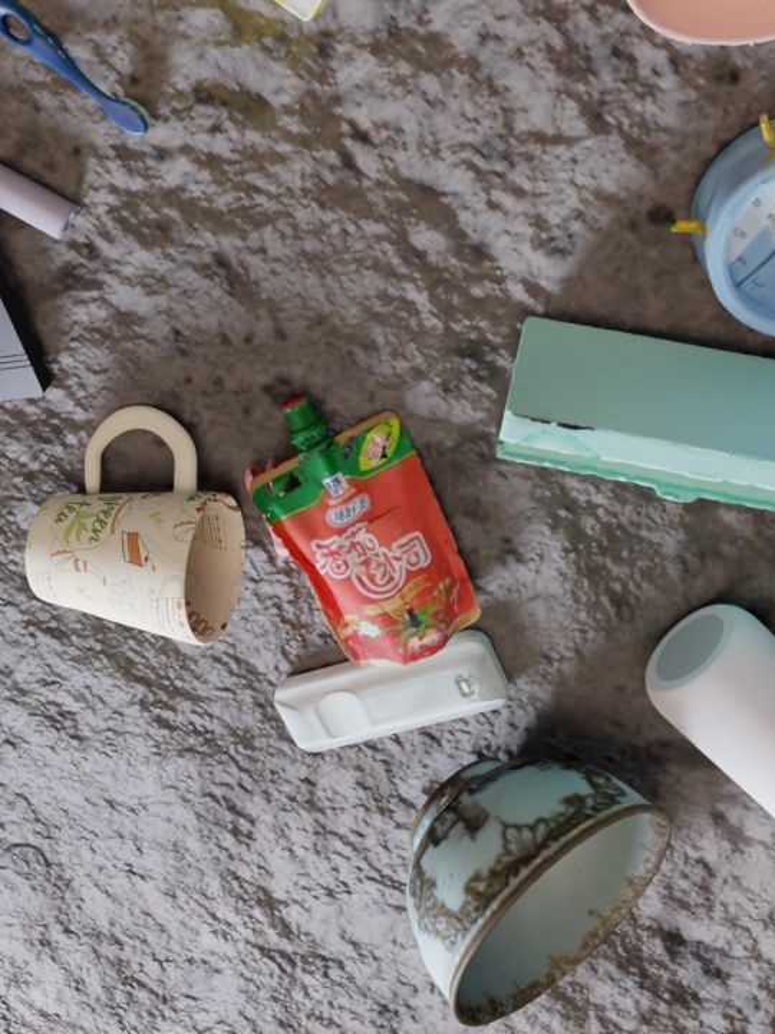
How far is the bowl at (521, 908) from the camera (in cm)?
73.2
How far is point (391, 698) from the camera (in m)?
0.738
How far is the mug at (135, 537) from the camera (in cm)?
70.2
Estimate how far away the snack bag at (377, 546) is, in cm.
69.0
